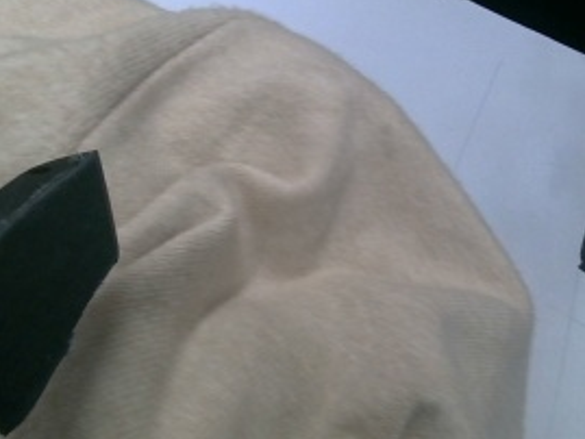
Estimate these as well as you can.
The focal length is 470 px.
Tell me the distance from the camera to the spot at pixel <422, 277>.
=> 14.6 centimetres
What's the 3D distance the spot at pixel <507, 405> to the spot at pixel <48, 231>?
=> 14.7 centimetres
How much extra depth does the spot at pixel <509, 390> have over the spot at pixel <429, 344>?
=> 3.6 centimetres
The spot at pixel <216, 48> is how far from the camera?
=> 16.0 centimetres
